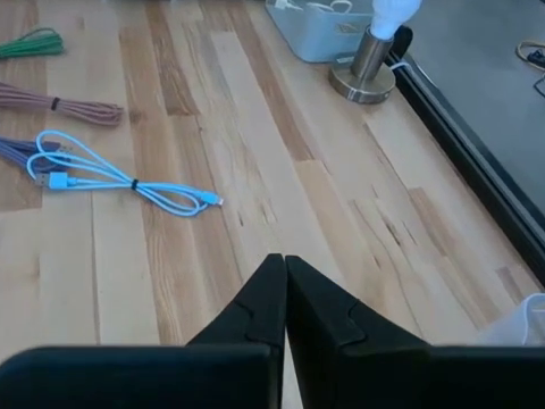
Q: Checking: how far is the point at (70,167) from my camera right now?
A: 35.2cm, roughly.
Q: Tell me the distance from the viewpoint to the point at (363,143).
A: Approximately 48.6cm.
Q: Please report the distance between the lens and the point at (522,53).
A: Depth: 296.2cm.
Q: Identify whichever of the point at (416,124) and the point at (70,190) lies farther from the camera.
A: The point at (416,124) is further away.
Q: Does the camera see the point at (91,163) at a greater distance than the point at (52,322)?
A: yes
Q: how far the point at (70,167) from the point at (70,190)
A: Around 2.6cm, point to point.
